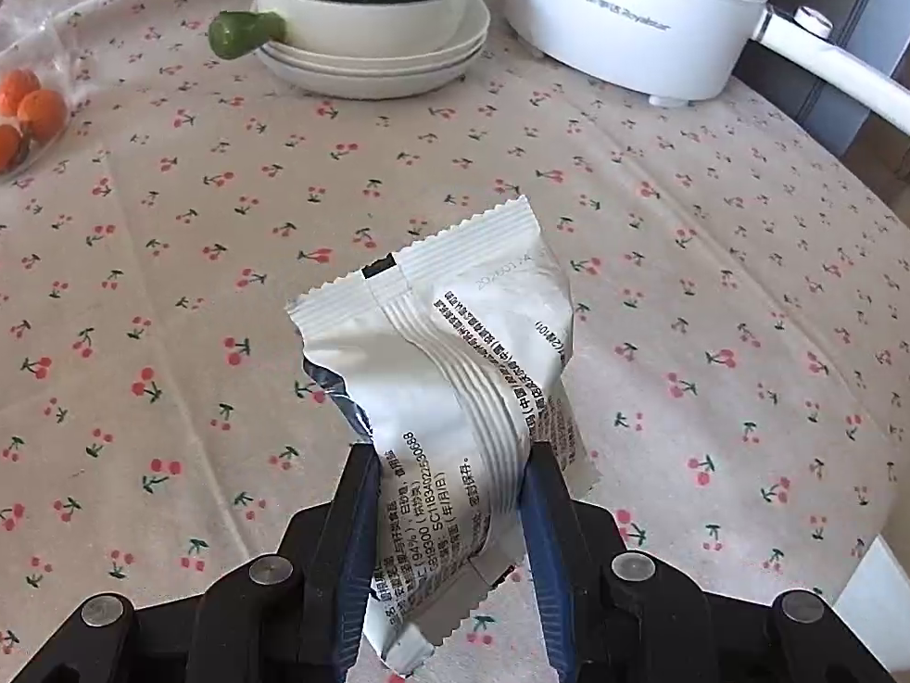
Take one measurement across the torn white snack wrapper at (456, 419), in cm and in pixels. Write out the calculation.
Actual size ≈ 8.4 cm
Edge pixels: (415, 243), (495, 583)
Apparent size = √((495 - 415)² + (583 - 243)²) = 349 px
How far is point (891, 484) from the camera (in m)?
0.231
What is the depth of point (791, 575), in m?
0.199
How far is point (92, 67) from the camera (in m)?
0.355
